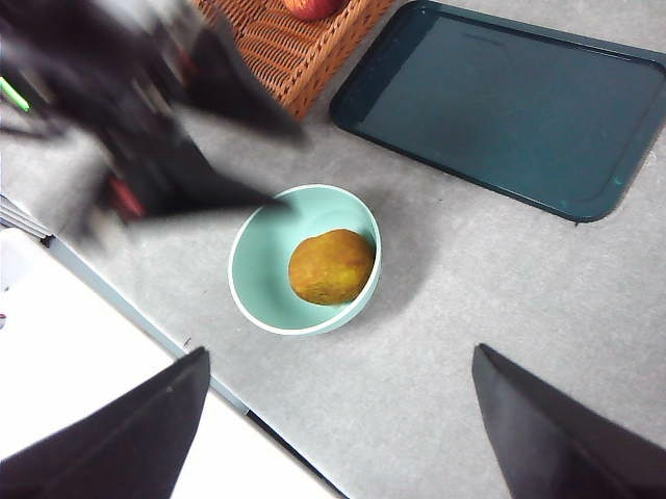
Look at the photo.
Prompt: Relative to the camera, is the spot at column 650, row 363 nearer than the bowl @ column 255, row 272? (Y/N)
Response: Y

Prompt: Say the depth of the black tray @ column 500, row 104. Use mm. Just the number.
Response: 407

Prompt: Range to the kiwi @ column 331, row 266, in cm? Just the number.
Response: 34.3

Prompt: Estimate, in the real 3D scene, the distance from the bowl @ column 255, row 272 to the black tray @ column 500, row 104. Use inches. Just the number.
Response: 10.0

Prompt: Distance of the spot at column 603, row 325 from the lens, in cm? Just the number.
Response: 31.8

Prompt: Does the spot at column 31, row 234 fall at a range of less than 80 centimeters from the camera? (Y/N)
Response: Y

